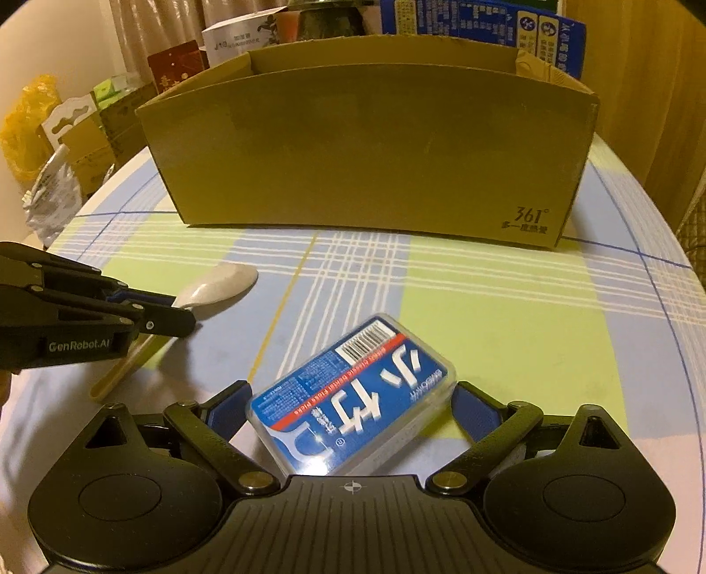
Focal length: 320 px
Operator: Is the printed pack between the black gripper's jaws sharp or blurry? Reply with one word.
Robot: Sharp
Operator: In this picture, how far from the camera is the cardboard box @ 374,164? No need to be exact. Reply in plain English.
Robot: I'd say 201 mm.
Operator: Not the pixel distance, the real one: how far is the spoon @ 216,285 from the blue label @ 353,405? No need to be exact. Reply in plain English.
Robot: My estimate is 140 mm.
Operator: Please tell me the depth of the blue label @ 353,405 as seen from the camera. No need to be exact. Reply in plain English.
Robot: Roughly 110 mm from the viewpoint.
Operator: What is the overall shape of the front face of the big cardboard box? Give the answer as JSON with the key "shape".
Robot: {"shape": "trapezoid"}
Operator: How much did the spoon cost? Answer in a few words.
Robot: Can't tell from the photo
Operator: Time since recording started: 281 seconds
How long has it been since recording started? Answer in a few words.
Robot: 281 seconds
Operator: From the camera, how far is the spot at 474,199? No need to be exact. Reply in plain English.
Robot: Close to 207 mm.
